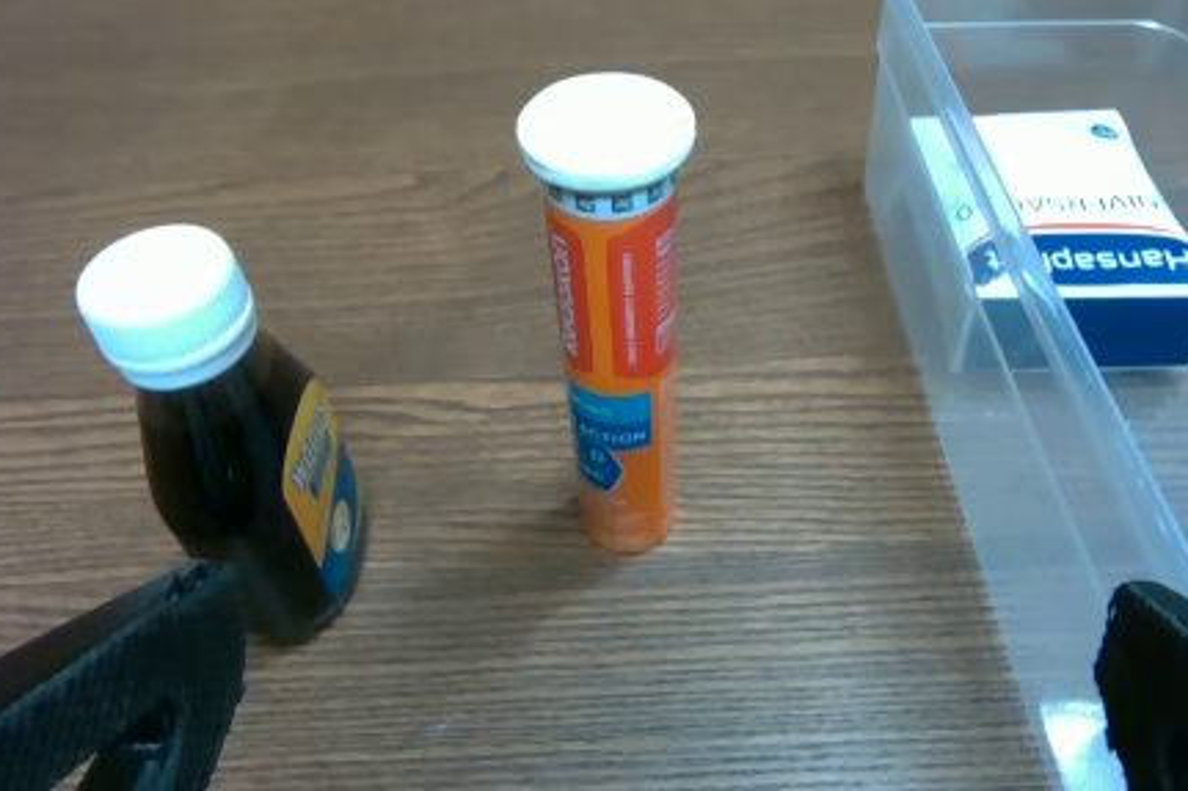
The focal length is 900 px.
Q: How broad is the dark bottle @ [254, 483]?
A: 43 millimetres
